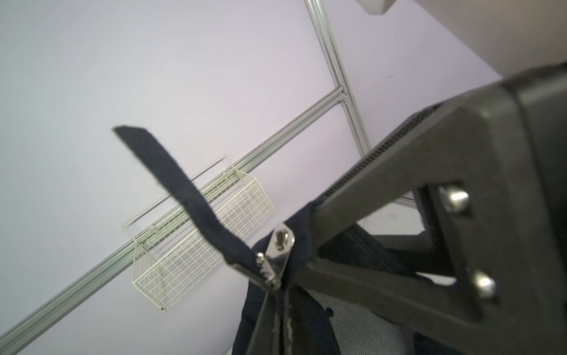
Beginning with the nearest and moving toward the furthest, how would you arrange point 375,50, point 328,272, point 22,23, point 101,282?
1. point 328,272
2. point 22,23
3. point 101,282
4. point 375,50

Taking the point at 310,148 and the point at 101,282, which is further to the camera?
the point at 310,148

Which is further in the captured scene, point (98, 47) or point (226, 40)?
point (226, 40)

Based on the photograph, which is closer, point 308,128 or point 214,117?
point 214,117

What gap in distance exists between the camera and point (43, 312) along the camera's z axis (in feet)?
1.390

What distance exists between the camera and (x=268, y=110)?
0.612 metres

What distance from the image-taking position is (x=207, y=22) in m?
0.507

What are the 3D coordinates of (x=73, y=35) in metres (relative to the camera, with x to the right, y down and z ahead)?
(-0.381, -0.242, 0.399)

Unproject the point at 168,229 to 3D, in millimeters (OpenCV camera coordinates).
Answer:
(-265, 113, 512)

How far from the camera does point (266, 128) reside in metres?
0.618

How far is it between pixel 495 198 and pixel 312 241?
0.052m

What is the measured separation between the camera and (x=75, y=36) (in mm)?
401

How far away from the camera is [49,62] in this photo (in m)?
0.389

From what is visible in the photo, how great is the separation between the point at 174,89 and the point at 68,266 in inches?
15.65

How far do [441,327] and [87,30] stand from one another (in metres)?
0.610

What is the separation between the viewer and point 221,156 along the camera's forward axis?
1.845 ft

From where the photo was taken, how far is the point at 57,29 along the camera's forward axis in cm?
38.8

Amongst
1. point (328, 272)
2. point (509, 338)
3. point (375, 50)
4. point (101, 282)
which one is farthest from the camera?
point (375, 50)

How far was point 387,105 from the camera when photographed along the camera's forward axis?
0.659m

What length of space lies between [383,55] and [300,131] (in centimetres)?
29.0

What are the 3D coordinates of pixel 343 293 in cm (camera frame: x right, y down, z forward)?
(2.1, 3.8, 7.8)

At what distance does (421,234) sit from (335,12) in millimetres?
692

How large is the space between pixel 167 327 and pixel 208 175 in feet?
1.225
